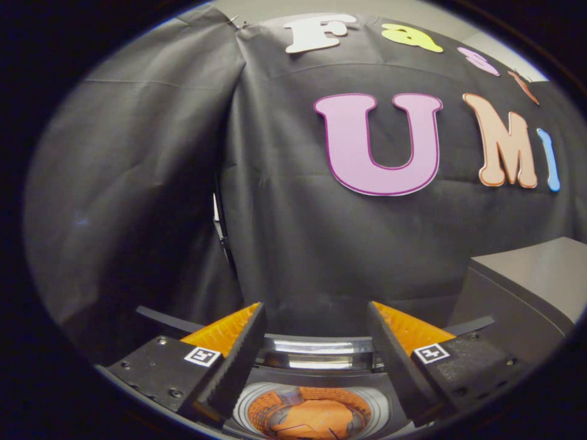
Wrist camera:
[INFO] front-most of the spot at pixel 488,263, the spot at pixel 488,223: the spot at pixel 488,263
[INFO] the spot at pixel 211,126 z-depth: 14 inches
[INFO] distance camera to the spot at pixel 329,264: 20 inches
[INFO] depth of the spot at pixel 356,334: 20 inches
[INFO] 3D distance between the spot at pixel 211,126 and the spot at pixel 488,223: 28 inches
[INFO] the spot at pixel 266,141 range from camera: 19 inches
